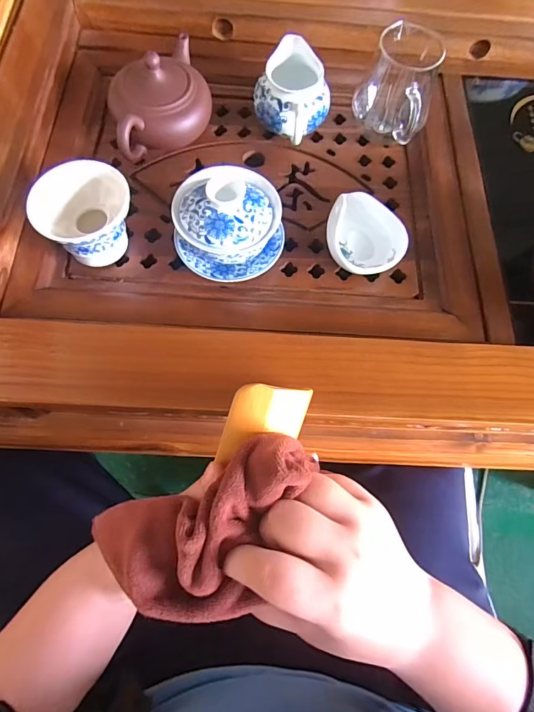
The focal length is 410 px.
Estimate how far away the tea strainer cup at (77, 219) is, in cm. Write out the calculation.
Opposite edges: (89, 159), (90, 267)
Physical span: about 9.7 cm
Apparent span = sqrt((90 - 89)^2 + (267 - 159)^2) = 108 px
Distance = focal length * physical span / apparent span = 410 * 9.7 / 108 = 36.8 cm
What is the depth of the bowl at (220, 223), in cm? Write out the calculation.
Opposite edges: (227, 165), (227, 283)
Physical span: about 10.6 cm
Apparent span = 283 - 165 = 118 px
Distance = focal length * physical span / apparent span = 410 * 10.6 / 118 = 36.8 cm
